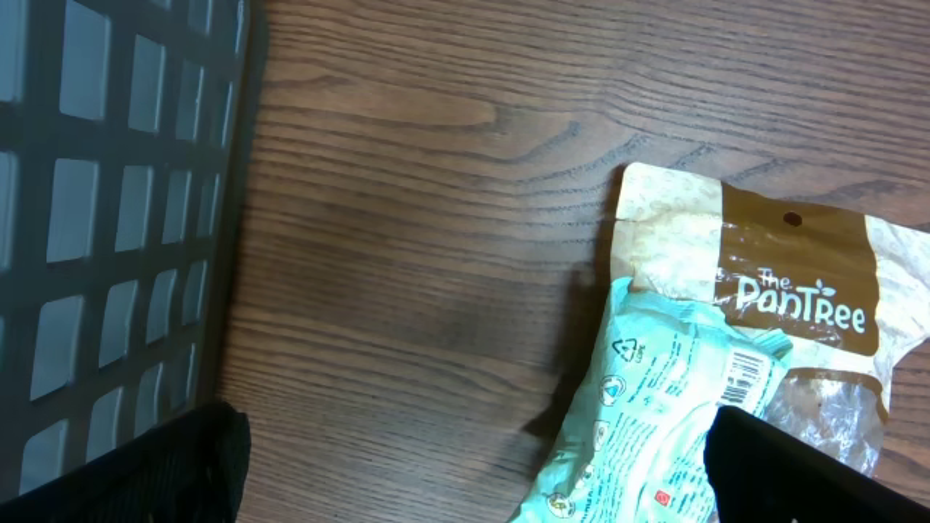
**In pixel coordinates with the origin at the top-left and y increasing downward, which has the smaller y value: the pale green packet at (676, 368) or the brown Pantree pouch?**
The brown Pantree pouch.

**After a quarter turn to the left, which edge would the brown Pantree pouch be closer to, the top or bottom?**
Top.

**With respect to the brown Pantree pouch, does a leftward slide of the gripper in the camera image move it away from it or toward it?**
Away from it.

